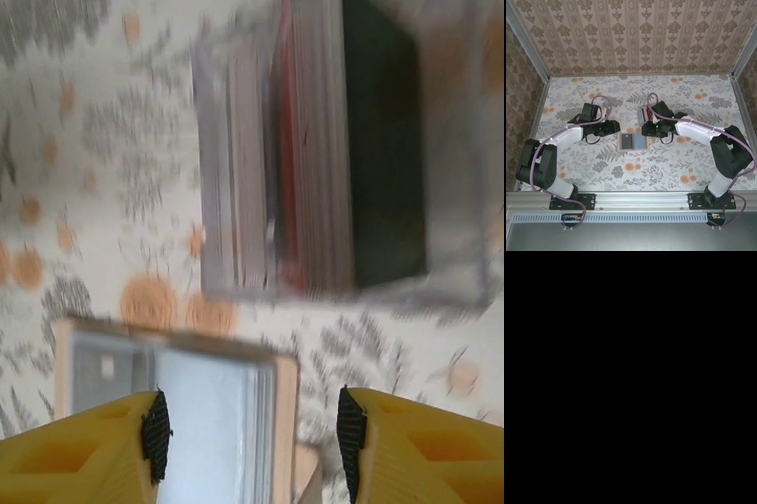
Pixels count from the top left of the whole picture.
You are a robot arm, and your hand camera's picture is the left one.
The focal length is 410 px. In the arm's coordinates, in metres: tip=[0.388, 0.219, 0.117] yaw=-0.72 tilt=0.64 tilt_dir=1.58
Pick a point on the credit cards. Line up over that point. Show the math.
Credit cards: at (319, 157)
Going straight down, the gripper lands at: (353, 334)
Offset right in the image ≈ 0.008 m, ignoring height (the point only appears left of the landing spot because of the viewpoint)
Offset up in the image ≈ 0.063 m
Image right, in the arm's axes = (cos(yaw), sin(yaw)) = (cos(-0.72), sin(-0.72)) = (0.752, -0.659)
Image up, in the arm's axes = (-sin(yaw), cos(yaw)) = (0.659, 0.752)
Move = offset right × image right + offset up × image up = 0.008 × (0.752, -0.659) + 0.063 × (0.659, 0.752) = (0.048, 0.042) m
Goal = tip + move = (0.388, 0.219) + (0.048, 0.042) = (0.436, 0.261) m
Distance to move = √(0.048² + 0.042²) = 0.064 m
Lined up to begin with (within 0.02 m)? 0.064 ≥ 0.02, so no
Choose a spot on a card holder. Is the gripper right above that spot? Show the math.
Card holder: at (322, 178)
Going straight down, the gripper lands at: (353, 334)
Offset right in the image ≈ 0.009 m, ignoring height (the point only appears left of the landing spot because of the viewpoint)
Offset up in the image ≈ 0.057 m
Image right, in the arm's axes = (cos(yaw), sin(yaw)) = (cos(-0.72), sin(-0.72)) = (0.752, -0.659)
Image up, in the arm's axes = (-sin(yaw), cos(yaw)) = (0.659, 0.752)
Move = offset right × image right + offset up × image up = 0.009 × (0.752, -0.659) + 0.057 × (0.659, 0.752) = (0.044, 0.037) m
Goal = tip + move = (0.388, 0.219) + (0.044, 0.037) = (0.432, 0.256) m
Distance to move = √(0.044² + 0.037²) = 0.057 m
Lined up (within 0.02 m)? 0.057 ≥ 0.02, so no
